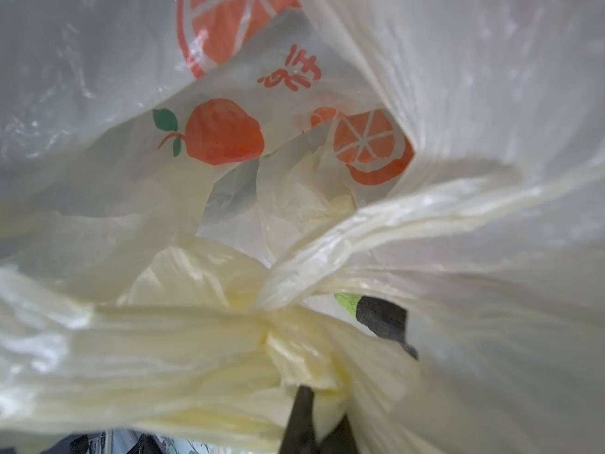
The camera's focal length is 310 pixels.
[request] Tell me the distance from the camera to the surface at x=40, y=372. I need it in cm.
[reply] The photo places the surface at x=40, y=372 at a depth of 6.6 cm.
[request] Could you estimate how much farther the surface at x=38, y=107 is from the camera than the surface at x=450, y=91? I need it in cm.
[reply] The depth gap between the surface at x=450, y=91 and the farther surface at x=38, y=107 is 3.7 cm.
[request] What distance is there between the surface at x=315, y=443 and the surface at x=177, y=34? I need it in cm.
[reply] The actual distance between the surface at x=315, y=443 and the surface at x=177, y=34 is close to 9.5 cm.
